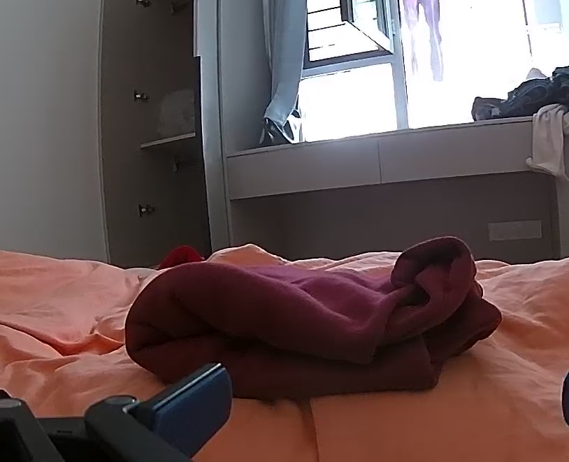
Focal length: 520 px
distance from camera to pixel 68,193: 7.0 feet
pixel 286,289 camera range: 1.0 feet
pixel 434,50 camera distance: 8.6 feet
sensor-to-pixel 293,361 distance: 1.0 feet
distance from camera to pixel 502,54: 8.0 feet
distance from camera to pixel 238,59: 7.9 feet
